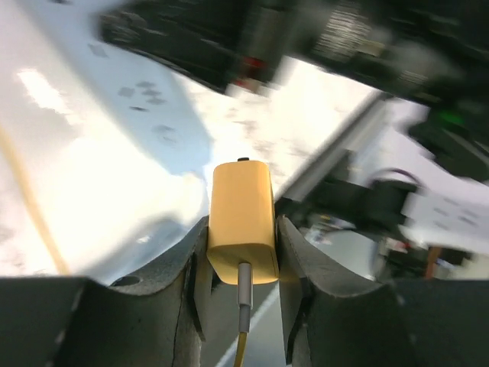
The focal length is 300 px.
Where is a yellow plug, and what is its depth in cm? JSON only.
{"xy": [241, 218], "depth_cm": 12.0}
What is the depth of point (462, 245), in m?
0.350
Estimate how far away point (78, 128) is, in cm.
20.3
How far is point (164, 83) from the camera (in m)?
0.242
